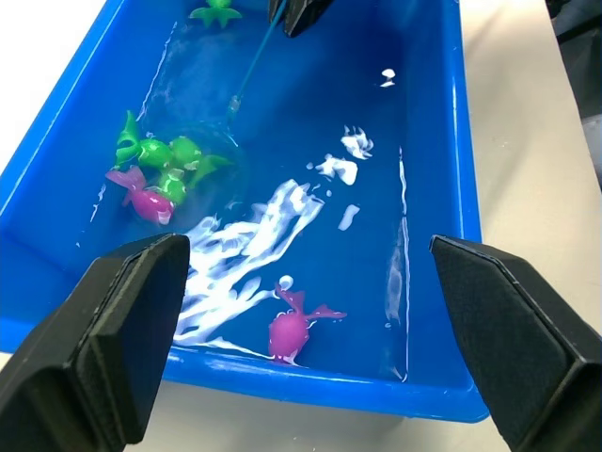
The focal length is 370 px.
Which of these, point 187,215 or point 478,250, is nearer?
point 478,250

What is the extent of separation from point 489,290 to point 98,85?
0.206 m

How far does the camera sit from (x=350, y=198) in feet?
0.714

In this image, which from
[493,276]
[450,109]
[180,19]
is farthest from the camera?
[180,19]

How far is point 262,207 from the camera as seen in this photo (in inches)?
8.43

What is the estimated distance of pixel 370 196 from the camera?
0.218 metres

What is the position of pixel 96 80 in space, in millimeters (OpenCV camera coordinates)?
(-105, -76, 191)

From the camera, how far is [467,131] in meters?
0.171

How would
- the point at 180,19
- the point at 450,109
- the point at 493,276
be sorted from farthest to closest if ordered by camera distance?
the point at 180,19 → the point at 450,109 → the point at 493,276

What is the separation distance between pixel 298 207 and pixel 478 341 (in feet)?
0.479

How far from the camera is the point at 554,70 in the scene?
0.325 metres

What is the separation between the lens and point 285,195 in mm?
218

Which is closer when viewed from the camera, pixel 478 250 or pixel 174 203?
pixel 478 250

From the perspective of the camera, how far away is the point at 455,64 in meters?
0.192

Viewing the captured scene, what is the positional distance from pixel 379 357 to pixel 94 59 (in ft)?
0.679

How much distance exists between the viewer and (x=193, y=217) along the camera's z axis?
21.0 cm

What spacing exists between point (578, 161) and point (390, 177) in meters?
0.166

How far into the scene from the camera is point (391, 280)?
0.641 feet

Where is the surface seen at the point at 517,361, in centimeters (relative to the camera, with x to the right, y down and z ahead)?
(4.0, 2.4, 6.6)

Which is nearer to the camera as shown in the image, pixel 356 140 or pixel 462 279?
pixel 462 279

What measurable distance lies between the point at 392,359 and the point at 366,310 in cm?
2.6

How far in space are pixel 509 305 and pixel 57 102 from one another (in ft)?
0.646

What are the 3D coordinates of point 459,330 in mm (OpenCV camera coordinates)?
(38, 25, 87)
